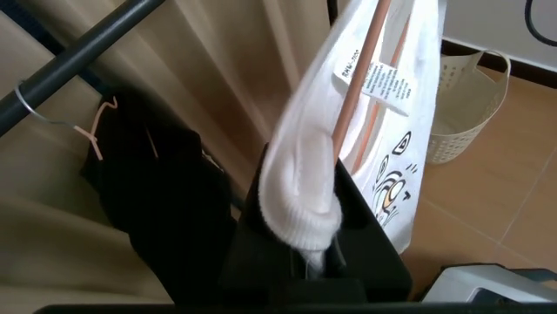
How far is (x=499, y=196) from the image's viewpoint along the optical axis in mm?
1175

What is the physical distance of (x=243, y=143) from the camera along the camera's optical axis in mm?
940

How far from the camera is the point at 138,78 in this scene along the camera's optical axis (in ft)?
1.640

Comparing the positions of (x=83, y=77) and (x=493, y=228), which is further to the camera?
(x=493, y=228)

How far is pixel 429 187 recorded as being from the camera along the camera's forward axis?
127.4 cm

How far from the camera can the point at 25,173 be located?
1.538 feet

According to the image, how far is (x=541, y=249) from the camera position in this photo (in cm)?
105.3

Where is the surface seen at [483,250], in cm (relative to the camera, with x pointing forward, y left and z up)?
(110.5, -81.1, -36.9)

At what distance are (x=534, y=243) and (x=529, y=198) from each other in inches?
7.19

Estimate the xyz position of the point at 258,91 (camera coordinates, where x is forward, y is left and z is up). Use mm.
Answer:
(831, 54, 193)

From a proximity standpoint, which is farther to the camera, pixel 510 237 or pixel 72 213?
pixel 510 237

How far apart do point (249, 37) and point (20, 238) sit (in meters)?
0.618

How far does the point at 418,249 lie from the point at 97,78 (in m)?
1.243

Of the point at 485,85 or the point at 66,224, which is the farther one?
the point at 485,85

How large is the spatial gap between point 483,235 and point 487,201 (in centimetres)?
14.9

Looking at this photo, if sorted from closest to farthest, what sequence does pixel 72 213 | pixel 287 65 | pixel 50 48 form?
pixel 50 48 < pixel 72 213 < pixel 287 65

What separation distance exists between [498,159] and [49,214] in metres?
1.582

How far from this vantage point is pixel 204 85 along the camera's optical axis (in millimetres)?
693

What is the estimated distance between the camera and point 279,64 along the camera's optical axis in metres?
0.814

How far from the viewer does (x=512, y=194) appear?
45.87 inches

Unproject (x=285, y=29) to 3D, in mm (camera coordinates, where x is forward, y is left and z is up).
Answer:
(738, -20, 333)

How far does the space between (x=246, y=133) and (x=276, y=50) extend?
10.99 inches

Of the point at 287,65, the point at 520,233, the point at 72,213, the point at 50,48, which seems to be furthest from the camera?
the point at 520,233
